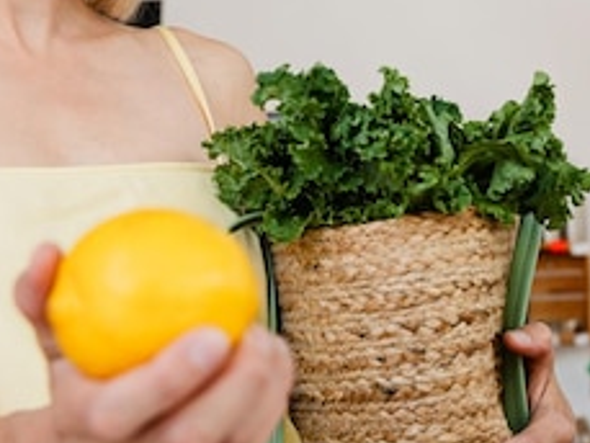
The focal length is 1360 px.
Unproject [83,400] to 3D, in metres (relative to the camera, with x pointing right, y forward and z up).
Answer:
(-0.08, 0.50, -0.06)

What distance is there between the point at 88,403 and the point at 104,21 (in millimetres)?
928

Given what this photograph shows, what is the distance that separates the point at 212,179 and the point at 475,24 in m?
3.62

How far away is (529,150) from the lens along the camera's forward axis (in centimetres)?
99

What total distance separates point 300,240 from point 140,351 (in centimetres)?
47

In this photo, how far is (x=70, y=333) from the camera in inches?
21.2

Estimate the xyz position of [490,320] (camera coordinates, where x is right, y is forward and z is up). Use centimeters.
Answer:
(14, 100, -7)

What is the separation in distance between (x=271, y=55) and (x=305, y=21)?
17cm

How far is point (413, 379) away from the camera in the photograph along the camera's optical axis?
0.96m

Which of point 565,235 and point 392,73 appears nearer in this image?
point 392,73

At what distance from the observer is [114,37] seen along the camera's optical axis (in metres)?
1.34

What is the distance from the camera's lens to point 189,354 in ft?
1.54

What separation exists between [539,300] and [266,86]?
361 centimetres

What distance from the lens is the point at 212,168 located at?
1.21 metres

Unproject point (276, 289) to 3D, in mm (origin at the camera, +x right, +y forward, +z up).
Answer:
(-13, 1029, -51)

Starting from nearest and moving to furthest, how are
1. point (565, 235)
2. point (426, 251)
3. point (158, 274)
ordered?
1. point (158, 274)
2. point (426, 251)
3. point (565, 235)

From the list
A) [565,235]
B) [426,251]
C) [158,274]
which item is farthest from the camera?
[565,235]

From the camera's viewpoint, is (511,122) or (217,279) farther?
(511,122)

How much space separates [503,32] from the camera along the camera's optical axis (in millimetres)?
4635

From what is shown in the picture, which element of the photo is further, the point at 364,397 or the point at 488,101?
the point at 488,101

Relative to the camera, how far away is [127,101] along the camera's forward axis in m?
1.25

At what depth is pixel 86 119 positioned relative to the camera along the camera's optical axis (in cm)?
121

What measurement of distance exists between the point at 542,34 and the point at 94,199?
370 centimetres
